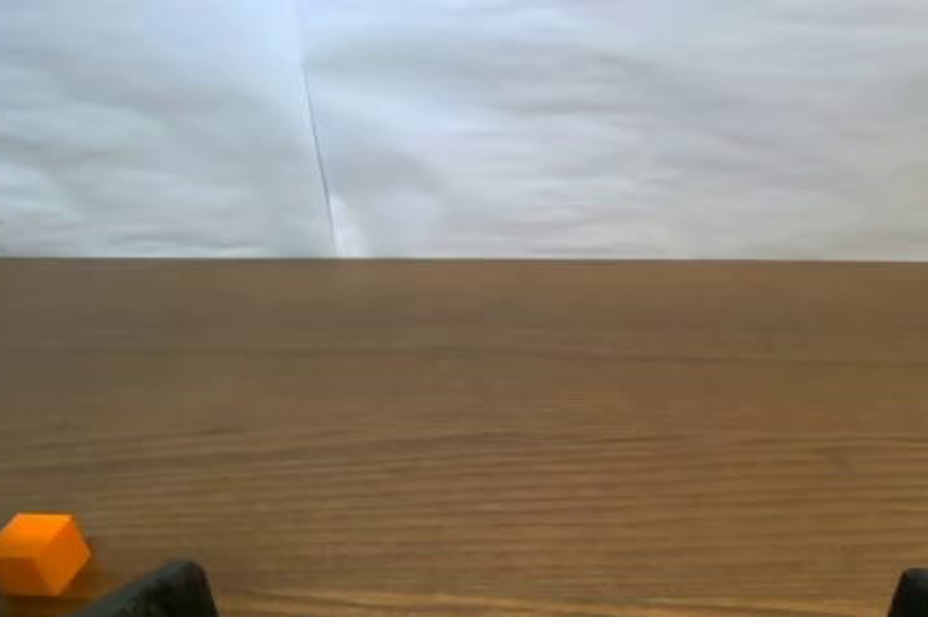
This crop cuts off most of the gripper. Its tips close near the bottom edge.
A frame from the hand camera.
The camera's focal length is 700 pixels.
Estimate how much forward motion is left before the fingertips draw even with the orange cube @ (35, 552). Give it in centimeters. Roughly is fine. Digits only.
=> 16
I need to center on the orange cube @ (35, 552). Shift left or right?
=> left
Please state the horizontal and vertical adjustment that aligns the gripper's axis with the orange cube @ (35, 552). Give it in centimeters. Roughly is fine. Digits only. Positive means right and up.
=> -23, -14
